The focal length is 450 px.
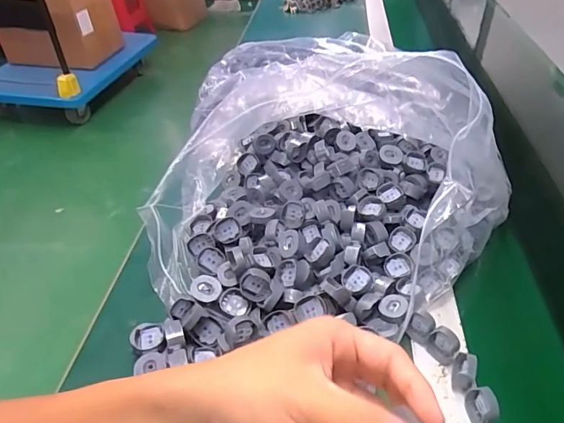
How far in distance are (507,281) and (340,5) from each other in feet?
3.348

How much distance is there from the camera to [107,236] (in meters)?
1.672

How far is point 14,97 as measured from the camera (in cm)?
197.4

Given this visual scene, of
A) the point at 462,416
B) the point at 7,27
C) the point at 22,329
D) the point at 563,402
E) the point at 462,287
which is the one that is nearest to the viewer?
the point at 462,416

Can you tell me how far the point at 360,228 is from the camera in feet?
1.514

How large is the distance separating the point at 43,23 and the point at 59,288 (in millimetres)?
1068

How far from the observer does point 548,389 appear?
0.458 metres

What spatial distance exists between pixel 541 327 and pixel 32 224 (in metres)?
1.681

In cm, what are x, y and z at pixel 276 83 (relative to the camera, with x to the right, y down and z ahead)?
(-0.5, -12.1, 42.5)

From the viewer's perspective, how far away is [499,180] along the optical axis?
1.611 ft

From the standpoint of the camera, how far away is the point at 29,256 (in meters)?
1.566

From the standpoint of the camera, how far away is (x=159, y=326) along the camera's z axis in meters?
0.393

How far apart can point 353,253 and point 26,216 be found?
5.318ft

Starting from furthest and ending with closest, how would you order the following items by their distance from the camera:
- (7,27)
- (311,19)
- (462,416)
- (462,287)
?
(7,27) → (311,19) → (462,287) → (462,416)

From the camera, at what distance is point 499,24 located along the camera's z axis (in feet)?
5.275

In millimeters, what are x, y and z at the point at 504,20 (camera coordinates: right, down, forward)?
(812, -694, 1580)

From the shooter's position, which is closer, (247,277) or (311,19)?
(247,277)

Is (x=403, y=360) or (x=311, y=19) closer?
(x=403, y=360)

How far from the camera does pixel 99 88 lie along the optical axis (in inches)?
95.73

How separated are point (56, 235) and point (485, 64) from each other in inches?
69.63

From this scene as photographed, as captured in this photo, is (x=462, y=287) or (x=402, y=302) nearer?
(x=402, y=302)

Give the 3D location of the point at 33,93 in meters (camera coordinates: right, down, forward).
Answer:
(-1.049, -0.499, 1.969)

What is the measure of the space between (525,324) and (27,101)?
2.105m
